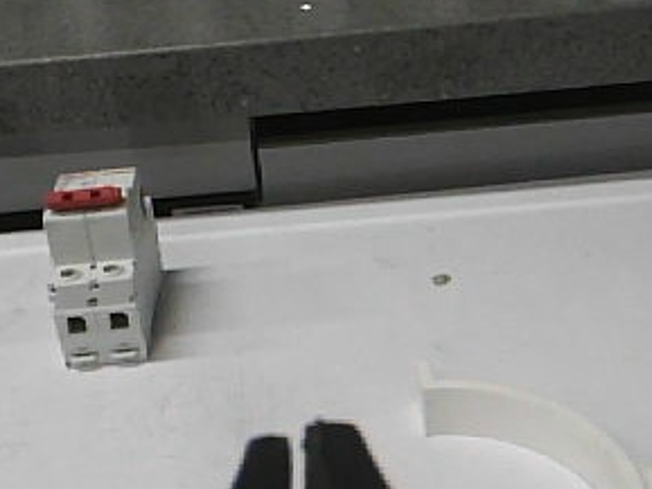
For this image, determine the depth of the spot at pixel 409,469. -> 39.7 centimetres
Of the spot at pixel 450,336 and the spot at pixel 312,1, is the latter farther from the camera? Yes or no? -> Yes
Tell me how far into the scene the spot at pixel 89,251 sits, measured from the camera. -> 45.7 centimetres
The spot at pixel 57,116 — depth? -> 54.4 centimetres
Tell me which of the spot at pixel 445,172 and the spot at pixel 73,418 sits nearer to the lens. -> The spot at pixel 73,418
